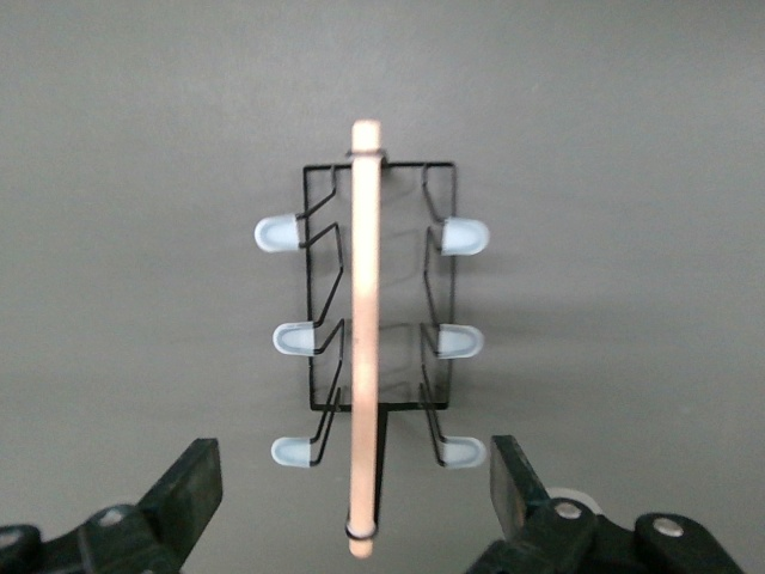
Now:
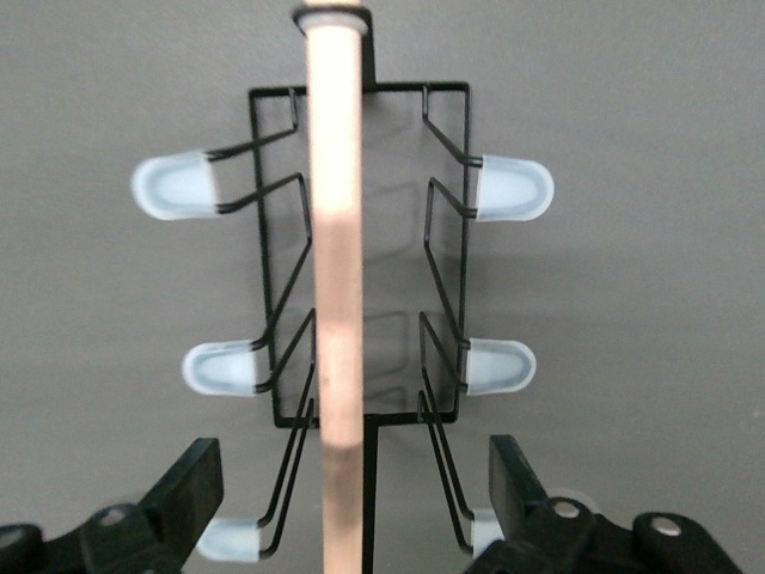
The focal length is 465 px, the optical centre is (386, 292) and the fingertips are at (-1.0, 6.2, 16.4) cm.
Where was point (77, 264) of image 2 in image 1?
[174, 286]
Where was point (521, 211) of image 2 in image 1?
[468, 251]
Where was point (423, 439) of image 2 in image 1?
[422, 422]
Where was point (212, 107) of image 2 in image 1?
[276, 177]
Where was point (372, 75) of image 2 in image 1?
[387, 161]
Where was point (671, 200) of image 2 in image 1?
[607, 243]
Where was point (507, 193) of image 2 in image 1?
[460, 240]
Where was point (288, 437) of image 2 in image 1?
[321, 416]
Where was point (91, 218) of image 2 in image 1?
[187, 252]
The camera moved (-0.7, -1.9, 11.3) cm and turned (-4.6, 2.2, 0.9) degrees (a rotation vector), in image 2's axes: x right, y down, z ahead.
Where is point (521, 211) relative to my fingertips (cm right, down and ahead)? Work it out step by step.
Same point in image 1: (468, 251)
Lens distortion: small
Corrected for the turn = (468, 251) rotated by (4.6, -2.2, -0.9) degrees = (450, 212)
Disparity in x = 450 − 521 = -71 px
Pixels from centre = 450 − 386 = 64 px
Depth = (focal length × move right − pixels from centre × move ahead) ÷ disparity = (465 × (-0.7) − 64 × 11.3) ÷ (-71) = (-325.5 − 723.2) ÷ (-71) = -1048.7 ÷ (-71) = 14.8 cm
Right of the camera = (x − centre x) × depth ÷ focal length = (521 − 386) × 14.8 ÷ 465 = 4.3 cm
Down from the camera = (y − centre y) × depth ÷ focal length = (211 − 292) × 14.8 ÷ 465 = -2.6 cm
From the fingertips = (right, down, depth) − fingertips = (4.3, -2.6, 14.8) − (-1.0, 6.2, 16.4) = (5.3, -8.8, -1.6) cm
Between the fingers? no
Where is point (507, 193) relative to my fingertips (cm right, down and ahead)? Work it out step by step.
Same point in image 1: (460, 240)
Lens distortion: small
Corrected for the turn = (460, 240) rotated by (4.6, -2.2, -0.9) degrees = (441, 201)
Disparity in x = 441 − 507 = -66 px
Pixels from centre = 441 − 386 = 55 px
Depth = (focal length × move right − pixels from centre × move ahead) ÷ disparity = (465 × (-0.7) − 55 × 11.3) ÷ (-66) = (-325.5 − 621.5) ÷ (-66) = -947 ÷ (-66) = 14.3 cm
Right of the camera = (x − centre x) × depth ÷ focal length = (507 − 386) × 14.3 ÷ 465 = 3.7 cm
Down from the camera = (y − centre y) × depth ÷ focal length = (193 − 292) × 14.3 ÷ 465 = -3.0 cm
From the fingertips = (right, down, depth) − fingertips = (3.7, -3.0, 14.3) − (-1.0, 6.2, 16.4) = (4.7, -9.2, -2.1) cm
Between the fingers? no
